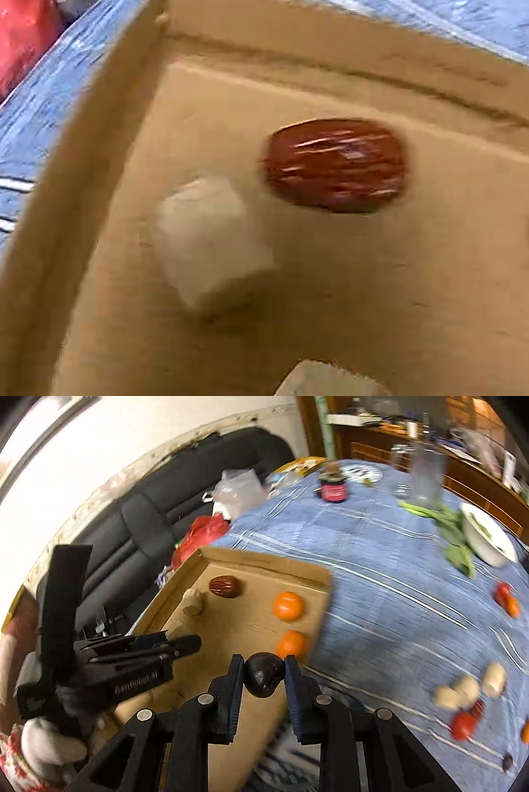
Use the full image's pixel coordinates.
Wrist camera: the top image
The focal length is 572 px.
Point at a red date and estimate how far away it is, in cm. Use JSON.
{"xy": [338, 165], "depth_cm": 16.5}
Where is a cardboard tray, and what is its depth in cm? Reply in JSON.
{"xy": [407, 72], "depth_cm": 18.9}
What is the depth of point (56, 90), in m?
0.18
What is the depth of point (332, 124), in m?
0.17
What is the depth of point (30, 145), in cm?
17.0
